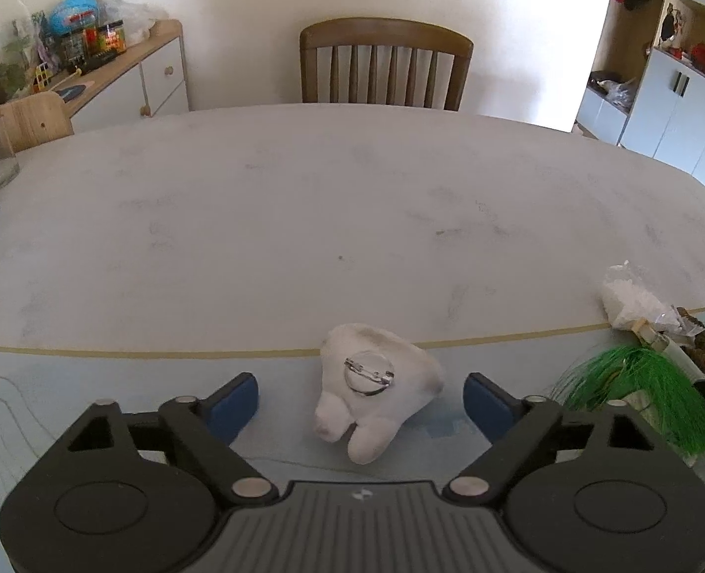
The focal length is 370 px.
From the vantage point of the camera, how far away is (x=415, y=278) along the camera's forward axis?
0.211 meters

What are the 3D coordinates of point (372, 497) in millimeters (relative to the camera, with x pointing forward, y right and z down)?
(57, 3, 37)

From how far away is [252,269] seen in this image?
209mm

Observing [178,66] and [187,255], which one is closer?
[187,255]

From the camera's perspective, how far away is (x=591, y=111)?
214.3cm

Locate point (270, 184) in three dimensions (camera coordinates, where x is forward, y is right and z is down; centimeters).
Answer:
(26.5, -6.2, -7.6)

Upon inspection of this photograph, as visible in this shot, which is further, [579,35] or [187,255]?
[579,35]

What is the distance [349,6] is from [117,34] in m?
0.582

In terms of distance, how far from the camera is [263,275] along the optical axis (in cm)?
20.5

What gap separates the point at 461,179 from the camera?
0.286 meters

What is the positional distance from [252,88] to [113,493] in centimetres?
107.8

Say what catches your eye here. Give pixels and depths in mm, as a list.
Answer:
- table (316, 206): 250 mm
- chair (387, 33): 775 mm

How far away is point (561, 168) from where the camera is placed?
325 mm

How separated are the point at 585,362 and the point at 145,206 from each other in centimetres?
31.3

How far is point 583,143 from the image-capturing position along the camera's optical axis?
0.381 metres

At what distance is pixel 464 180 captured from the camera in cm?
28.6

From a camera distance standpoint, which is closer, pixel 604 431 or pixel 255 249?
pixel 604 431

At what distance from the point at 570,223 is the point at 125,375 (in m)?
0.323
